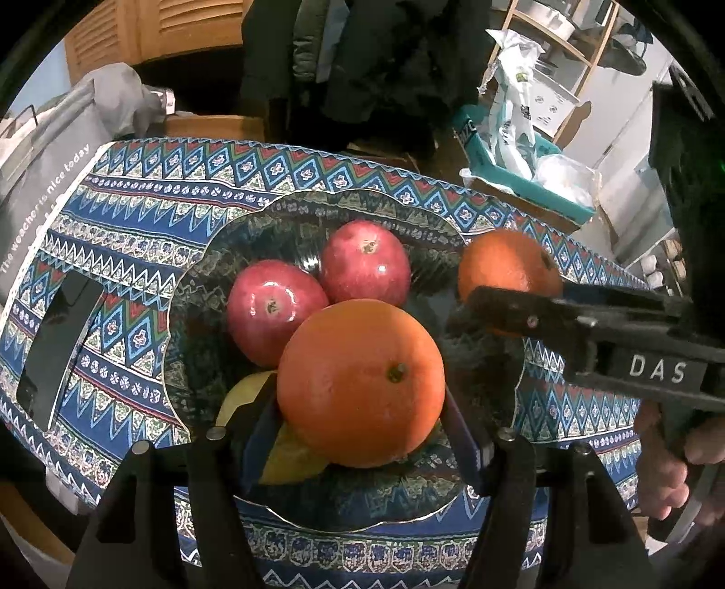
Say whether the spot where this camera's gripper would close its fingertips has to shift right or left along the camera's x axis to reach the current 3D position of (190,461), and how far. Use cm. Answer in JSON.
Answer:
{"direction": "left", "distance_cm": 4.6}

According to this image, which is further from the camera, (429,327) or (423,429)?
(429,327)

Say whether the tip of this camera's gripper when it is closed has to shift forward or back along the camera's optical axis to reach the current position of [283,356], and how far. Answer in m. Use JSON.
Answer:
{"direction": "back", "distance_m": 0.033}

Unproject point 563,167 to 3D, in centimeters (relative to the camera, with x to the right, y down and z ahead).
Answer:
(45.6, -30.9, 44.2)

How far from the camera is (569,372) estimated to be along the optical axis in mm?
73

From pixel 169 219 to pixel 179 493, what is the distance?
249 millimetres

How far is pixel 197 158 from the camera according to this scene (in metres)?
0.250

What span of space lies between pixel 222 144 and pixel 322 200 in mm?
173

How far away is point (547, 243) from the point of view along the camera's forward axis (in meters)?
0.301

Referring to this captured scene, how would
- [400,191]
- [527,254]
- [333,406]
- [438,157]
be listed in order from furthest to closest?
[438,157] > [400,191] > [527,254] > [333,406]

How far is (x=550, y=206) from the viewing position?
458mm

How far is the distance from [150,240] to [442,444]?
32.1 cm

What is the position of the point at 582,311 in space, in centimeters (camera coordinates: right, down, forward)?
(7.4, 0.2, 7.1)

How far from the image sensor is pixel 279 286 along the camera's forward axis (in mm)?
160

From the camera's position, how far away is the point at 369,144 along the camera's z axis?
70.5cm

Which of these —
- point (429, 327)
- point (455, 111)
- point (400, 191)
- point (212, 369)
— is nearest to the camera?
point (212, 369)

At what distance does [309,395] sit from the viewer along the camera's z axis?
3.37 inches

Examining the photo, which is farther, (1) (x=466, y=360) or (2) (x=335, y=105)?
(2) (x=335, y=105)

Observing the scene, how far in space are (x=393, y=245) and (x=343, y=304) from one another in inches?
4.12

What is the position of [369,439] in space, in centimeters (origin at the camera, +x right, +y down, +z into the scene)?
(0.3, 4.3, 8.3)

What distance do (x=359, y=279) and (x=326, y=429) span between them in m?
0.113

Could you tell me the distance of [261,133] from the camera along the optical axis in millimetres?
581

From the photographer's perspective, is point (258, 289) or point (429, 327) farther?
point (429, 327)

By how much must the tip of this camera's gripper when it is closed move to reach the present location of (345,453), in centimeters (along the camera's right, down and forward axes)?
(-0.5, 1.6, -4.5)

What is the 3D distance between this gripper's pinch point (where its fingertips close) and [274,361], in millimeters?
60

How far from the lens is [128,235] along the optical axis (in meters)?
0.209

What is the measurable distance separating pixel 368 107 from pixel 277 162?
28.8 centimetres
